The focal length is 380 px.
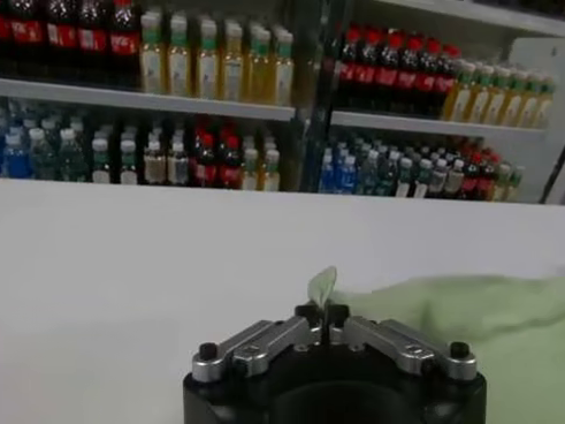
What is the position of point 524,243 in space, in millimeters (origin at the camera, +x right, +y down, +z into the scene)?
(302, 39, 458)

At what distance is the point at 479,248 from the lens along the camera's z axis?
0.435 m

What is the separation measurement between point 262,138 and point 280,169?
0.469 ft

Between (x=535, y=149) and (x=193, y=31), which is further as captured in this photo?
(x=535, y=149)

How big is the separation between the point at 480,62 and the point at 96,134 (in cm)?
126.2

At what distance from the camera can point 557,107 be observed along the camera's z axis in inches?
52.90

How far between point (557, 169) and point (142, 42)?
144.3 cm

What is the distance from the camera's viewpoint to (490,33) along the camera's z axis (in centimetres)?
151.1

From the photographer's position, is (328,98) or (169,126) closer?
(328,98)

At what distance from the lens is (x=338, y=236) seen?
0.413 m

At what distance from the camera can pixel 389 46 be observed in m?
1.161

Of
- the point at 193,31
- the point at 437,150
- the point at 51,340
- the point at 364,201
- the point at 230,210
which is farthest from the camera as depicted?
the point at 437,150

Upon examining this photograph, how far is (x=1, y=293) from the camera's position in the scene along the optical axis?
279mm

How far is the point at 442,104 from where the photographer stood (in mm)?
1283

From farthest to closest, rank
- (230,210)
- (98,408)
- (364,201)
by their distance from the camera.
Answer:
(364,201)
(230,210)
(98,408)

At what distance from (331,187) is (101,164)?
2.352 feet

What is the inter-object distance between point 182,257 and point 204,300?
0.058 m

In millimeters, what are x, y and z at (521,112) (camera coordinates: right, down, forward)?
(862, -358, 1328)

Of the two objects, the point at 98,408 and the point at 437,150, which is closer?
the point at 98,408

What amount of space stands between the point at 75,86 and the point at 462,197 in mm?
1336

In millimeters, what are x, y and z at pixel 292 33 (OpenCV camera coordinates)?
(32, -532, 1143)

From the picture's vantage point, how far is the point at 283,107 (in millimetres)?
1137

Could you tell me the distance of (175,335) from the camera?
268mm
